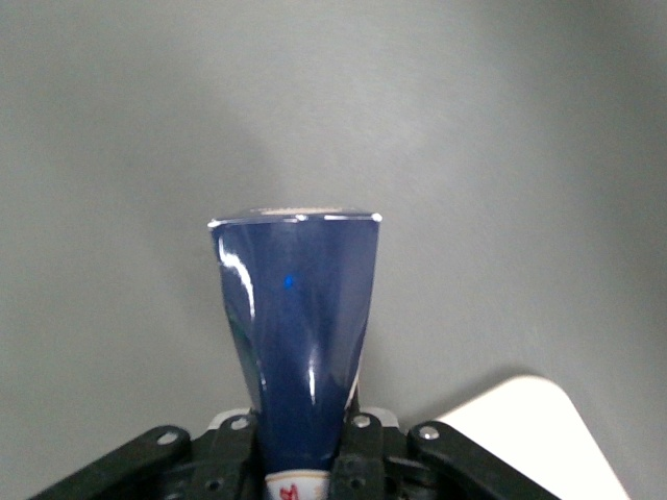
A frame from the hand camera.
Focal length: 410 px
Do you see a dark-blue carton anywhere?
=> Yes
